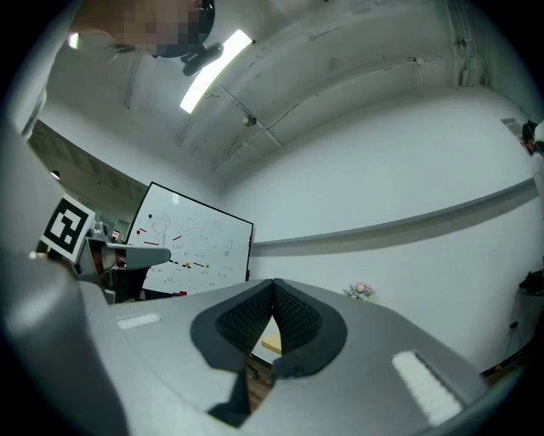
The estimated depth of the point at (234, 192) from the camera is 241.9 centimeters.
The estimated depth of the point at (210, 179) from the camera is 262.2 centimeters.
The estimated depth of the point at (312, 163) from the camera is 139.9 centimeters.
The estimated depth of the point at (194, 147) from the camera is 229.2 centimeters.
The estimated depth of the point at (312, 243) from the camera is 120.9 centimeters.
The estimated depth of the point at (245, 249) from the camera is 139.2 centimeters.
